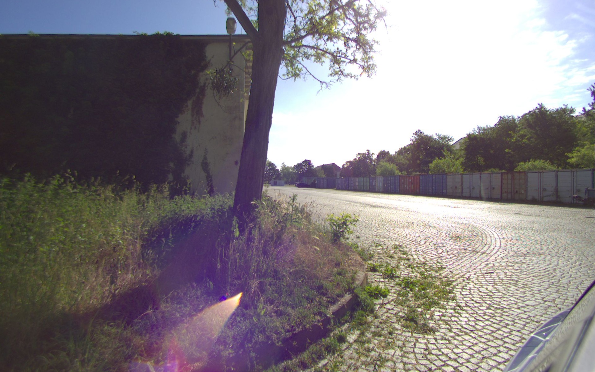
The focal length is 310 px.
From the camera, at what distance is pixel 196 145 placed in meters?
9.35

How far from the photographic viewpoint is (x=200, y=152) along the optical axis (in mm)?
9385

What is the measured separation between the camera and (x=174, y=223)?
199 inches

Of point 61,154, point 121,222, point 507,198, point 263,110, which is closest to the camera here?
point 121,222

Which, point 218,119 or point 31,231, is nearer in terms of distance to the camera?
point 31,231

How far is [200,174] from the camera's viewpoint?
9.37 m

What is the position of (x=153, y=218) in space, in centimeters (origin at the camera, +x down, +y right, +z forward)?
(53, -218, 479)

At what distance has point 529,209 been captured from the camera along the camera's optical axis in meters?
18.6

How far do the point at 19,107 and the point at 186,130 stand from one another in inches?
172

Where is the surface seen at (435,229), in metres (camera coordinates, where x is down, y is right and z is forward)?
(1.44, 4.52, 9.81)

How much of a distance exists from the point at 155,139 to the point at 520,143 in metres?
52.3

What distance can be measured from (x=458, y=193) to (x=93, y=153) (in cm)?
3479

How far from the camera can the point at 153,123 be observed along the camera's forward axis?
29.1 ft

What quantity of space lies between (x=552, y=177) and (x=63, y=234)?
30.8 metres

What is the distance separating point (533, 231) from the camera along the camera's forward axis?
967 cm

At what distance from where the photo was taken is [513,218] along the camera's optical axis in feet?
43.2

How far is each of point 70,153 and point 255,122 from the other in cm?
663

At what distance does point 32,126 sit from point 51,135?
1.49 feet

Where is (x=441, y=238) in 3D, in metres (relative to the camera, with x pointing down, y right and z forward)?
(1.45, 3.97, 8.28)

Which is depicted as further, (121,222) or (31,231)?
(121,222)

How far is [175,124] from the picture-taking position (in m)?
9.19

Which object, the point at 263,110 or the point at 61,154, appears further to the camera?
the point at 61,154

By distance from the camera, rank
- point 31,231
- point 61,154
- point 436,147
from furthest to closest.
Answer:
point 436,147, point 61,154, point 31,231
